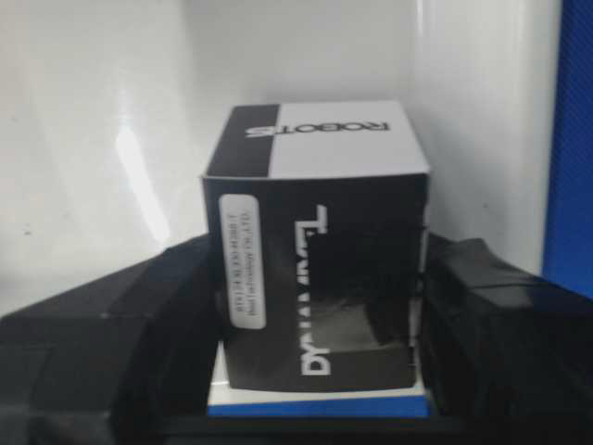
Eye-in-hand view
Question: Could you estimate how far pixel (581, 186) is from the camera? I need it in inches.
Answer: 7.3 inches

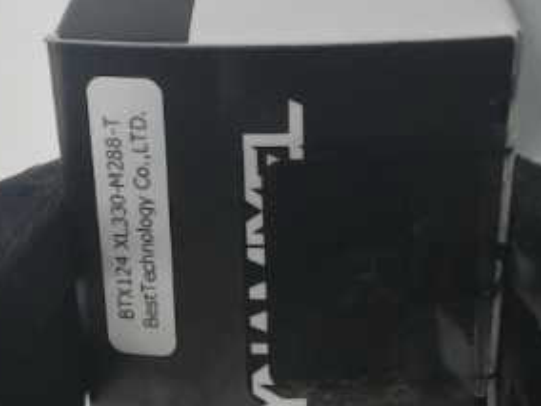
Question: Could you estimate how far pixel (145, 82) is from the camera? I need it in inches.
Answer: 4.8 inches

